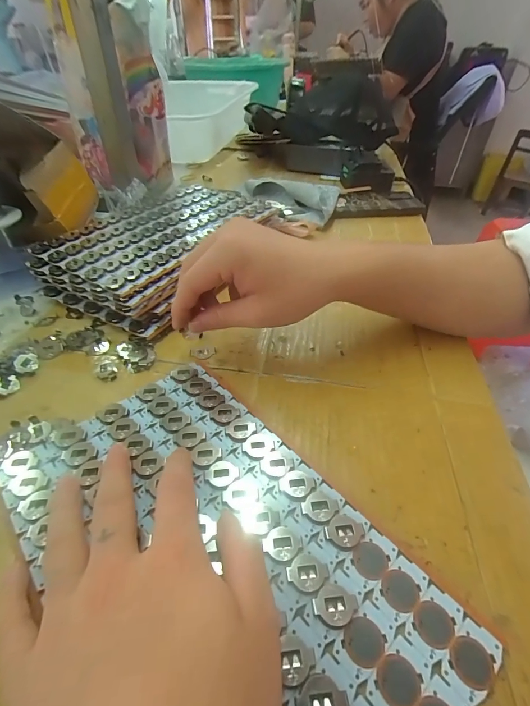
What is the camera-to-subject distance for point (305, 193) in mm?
548

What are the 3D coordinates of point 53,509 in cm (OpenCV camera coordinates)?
(-11.3, 8.4, 18.8)

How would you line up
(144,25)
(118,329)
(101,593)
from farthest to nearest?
(144,25), (118,329), (101,593)

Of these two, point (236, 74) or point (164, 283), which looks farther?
point (236, 74)

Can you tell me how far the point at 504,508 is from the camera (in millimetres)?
212

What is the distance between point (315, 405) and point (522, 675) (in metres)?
0.169

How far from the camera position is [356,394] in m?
0.274

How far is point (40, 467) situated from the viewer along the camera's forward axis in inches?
8.74

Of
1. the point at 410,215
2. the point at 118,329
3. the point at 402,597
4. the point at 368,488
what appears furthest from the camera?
the point at 410,215

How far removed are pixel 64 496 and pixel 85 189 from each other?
1.319 ft

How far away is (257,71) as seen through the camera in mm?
1041

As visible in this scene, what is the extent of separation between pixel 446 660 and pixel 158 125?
25.63 inches

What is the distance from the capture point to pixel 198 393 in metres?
0.267

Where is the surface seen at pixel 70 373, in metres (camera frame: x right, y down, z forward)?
(-0.161, 0.017, 0.290)

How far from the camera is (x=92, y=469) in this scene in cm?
21.9

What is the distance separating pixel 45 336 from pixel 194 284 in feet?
0.559

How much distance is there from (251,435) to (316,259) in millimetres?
130

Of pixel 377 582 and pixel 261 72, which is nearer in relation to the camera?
pixel 377 582

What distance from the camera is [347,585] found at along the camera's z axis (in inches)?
6.95

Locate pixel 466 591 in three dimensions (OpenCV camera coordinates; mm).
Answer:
(102, 121, 178)

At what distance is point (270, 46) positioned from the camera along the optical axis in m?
2.135

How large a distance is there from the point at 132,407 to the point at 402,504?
19.4 cm

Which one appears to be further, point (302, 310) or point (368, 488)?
point (302, 310)
